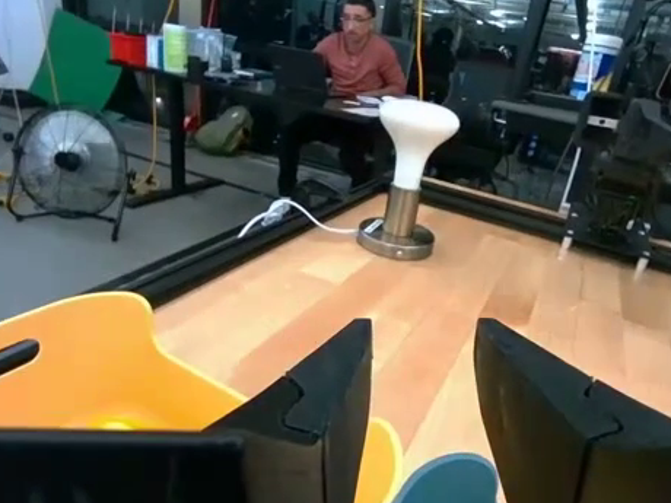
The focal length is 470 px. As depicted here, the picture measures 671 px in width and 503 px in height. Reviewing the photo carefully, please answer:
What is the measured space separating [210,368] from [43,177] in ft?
9.47

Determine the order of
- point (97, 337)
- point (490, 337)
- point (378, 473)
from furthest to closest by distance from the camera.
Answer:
1. point (97, 337)
2. point (378, 473)
3. point (490, 337)

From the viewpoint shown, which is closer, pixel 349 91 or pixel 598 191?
pixel 598 191

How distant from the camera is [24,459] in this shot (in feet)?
0.12

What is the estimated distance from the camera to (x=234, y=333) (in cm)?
40.1

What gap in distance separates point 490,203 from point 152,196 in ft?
9.53

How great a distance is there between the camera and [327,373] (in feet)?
0.25

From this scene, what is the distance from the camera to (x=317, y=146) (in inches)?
130.16

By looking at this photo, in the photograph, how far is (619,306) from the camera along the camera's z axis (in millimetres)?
525

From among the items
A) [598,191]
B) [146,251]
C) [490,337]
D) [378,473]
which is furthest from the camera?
[146,251]

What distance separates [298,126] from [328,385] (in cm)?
292.2

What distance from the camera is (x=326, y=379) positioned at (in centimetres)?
7.3

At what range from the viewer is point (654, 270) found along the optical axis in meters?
0.65

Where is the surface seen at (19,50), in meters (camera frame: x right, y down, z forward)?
(-2.581, -1.656, 4.152)

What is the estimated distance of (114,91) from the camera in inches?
177.38

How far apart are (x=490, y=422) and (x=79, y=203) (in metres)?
3.12

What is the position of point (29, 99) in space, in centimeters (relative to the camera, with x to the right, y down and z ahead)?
(-259.2, -129.4, 429.4)

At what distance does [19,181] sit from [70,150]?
0.34m

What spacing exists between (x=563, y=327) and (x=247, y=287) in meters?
0.32

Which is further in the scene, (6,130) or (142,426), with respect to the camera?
(6,130)

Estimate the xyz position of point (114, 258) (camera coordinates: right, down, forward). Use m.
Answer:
(-1.109, 0.038, 2.502)

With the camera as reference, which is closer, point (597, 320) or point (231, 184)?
point (597, 320)

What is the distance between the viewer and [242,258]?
0.52 m
